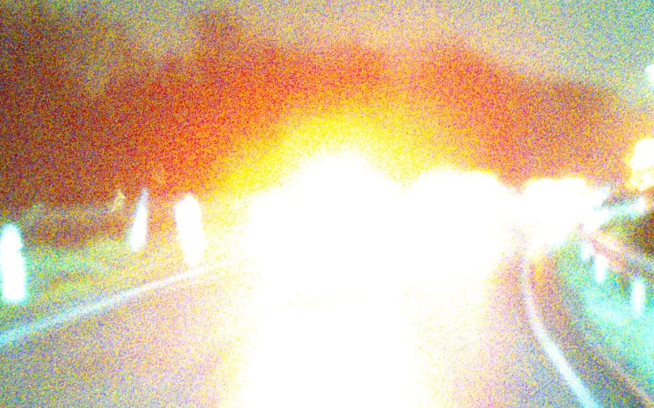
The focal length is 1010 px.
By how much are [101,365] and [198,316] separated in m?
2.58

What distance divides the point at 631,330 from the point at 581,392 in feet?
7.76

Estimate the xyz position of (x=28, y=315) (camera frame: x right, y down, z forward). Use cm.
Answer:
(-330, 118, 1139)

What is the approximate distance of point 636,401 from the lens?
275 inches

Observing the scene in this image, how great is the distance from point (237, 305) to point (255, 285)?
1.61 feet

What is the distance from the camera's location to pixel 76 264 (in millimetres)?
18113

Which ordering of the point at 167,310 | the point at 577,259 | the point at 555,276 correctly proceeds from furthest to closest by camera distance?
1. the point at 577,259
2. the point at 555,276
3. the point at 167,310

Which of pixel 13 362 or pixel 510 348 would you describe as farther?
pixel 510 348

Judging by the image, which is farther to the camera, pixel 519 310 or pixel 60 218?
pixel 60 218

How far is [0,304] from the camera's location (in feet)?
42.0

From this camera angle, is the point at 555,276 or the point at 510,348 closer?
the point at 510,348

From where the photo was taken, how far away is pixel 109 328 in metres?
10.4

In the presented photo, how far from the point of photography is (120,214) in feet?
109

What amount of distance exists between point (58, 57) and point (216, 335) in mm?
53151

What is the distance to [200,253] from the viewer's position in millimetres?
19341

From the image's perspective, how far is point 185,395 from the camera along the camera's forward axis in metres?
7.07

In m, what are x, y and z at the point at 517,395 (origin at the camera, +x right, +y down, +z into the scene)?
(1.35, 1.29, 7.16)

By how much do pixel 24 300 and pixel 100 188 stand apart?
148 feet

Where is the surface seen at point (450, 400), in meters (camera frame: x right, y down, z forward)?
(0.86, 1.31, 7.06)

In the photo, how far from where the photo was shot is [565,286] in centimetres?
1381

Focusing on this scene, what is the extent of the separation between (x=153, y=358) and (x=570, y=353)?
143 inches

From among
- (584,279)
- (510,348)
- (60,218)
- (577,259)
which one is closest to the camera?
(510,348)

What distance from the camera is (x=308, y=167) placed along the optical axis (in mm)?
11727
